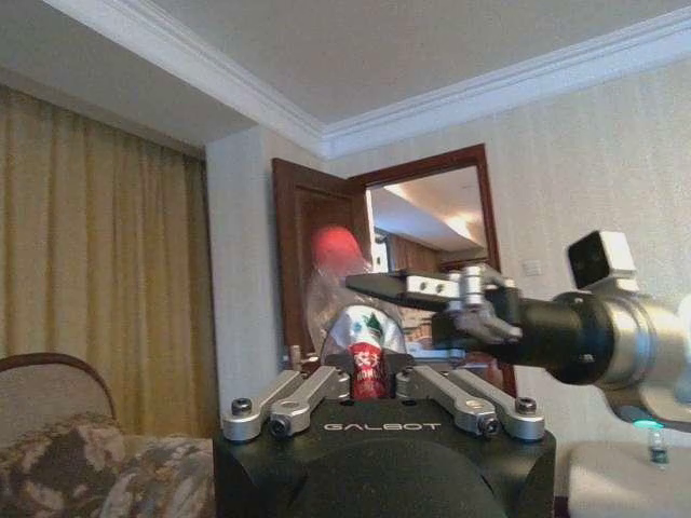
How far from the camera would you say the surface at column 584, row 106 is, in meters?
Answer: 2.31 m
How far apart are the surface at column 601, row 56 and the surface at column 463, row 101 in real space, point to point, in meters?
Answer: 0.75 m
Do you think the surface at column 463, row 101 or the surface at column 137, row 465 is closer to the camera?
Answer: the surface at column 137, row 465
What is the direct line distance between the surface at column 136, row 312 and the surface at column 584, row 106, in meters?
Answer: 2.78 m
